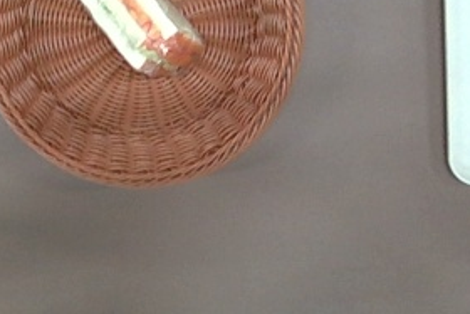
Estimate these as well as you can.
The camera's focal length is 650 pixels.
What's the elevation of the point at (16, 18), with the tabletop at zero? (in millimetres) 24 millimetres.
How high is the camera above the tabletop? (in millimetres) 637 millimetres.
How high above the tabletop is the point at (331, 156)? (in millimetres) 0 millimetres.
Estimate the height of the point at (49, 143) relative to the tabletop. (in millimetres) 48 millimetres.
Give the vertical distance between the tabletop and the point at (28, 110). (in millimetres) 38 millimetres.
